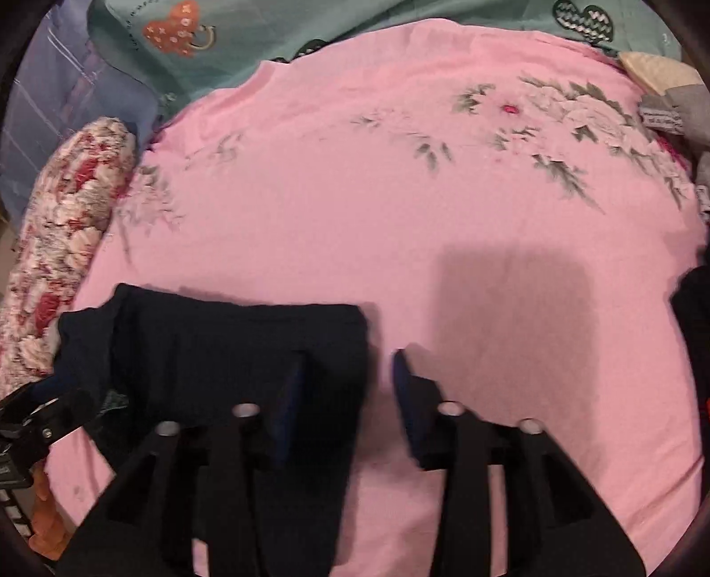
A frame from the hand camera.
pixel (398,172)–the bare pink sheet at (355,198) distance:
0.039 m.
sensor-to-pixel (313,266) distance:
0.176 m.
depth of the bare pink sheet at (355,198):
0.190 m.
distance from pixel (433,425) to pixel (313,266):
0.127 m.
